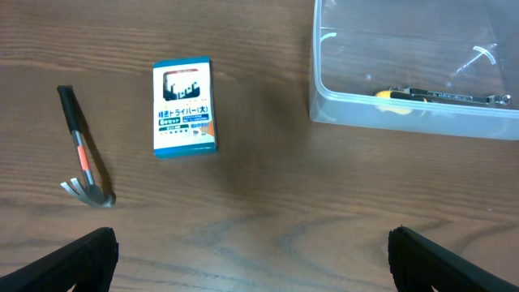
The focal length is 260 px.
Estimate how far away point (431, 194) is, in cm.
33.4
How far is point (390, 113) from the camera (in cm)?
29.2
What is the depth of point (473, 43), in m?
0.407
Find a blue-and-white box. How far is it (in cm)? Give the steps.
Location: (184, 130)
Edges: (153, 109), (212, 104)
Apparent size = sqrt((212 - 153)**2 + (109 - 104)**2) = 59 px
Physical size ~ 7.7 cm
Distance from the camera = focal length * physical size / apparent size = 260 * 7.7 / 59 = 33.9 cm
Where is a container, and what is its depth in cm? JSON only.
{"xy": [430, 45], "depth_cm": 40.5}
